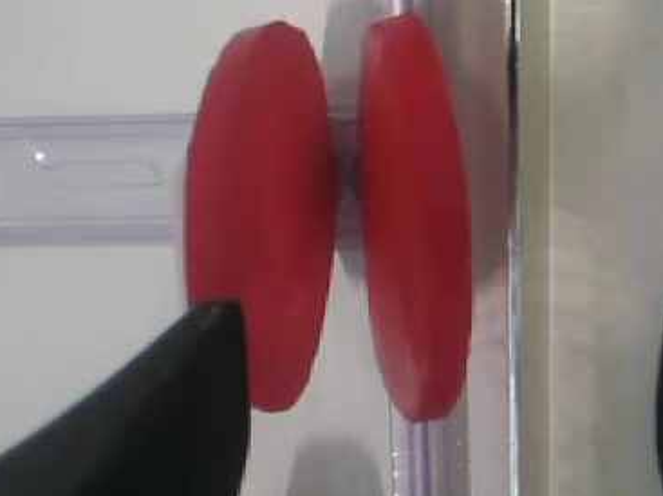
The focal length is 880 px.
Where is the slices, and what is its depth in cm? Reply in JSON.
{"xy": [416, 211], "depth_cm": 15.3}
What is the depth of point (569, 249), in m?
0.229
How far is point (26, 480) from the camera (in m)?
0.075
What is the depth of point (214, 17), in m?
0.225
